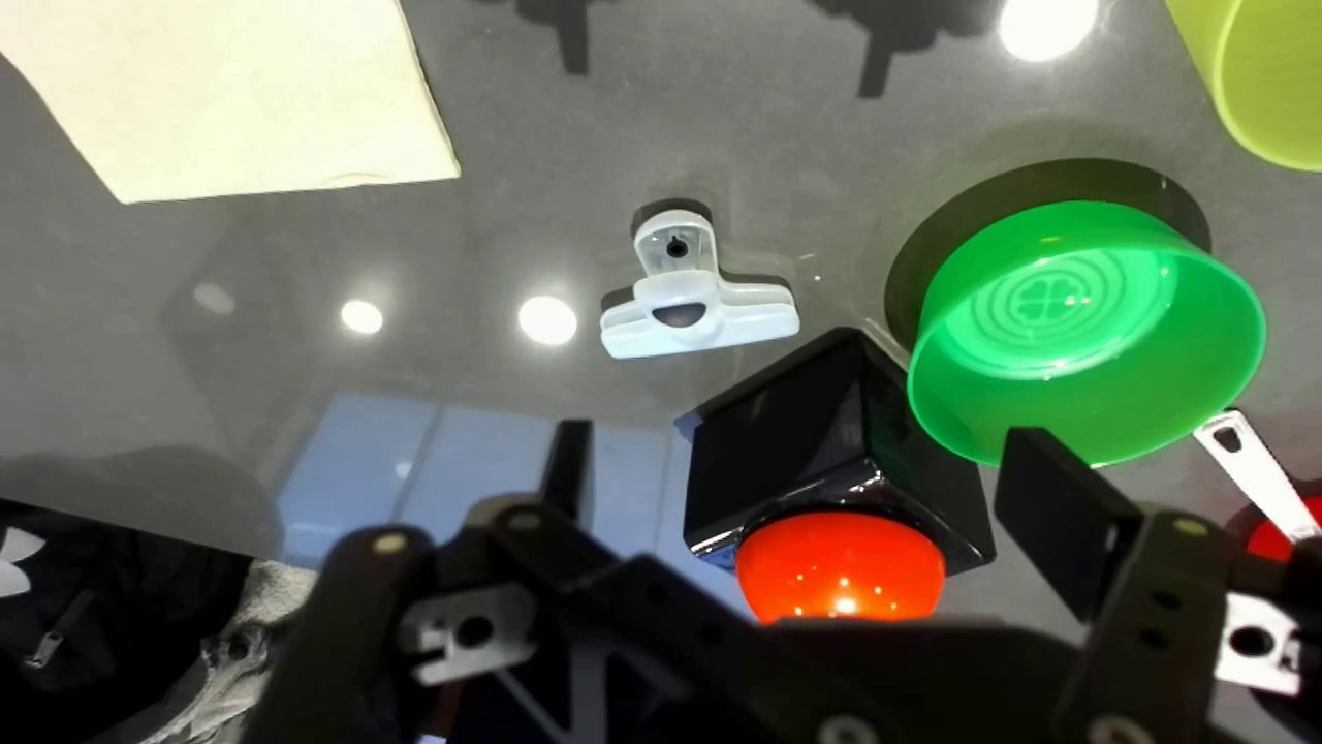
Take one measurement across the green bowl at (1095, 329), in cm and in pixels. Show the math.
True size ≈ 11.5 cm
Edges: (919, 332), (1266, 335)
Size in the image = √((1266 − 919)² + (335 − 332)²) = 347 px
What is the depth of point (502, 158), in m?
0.299
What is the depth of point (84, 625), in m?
0.603
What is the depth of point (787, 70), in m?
0.260
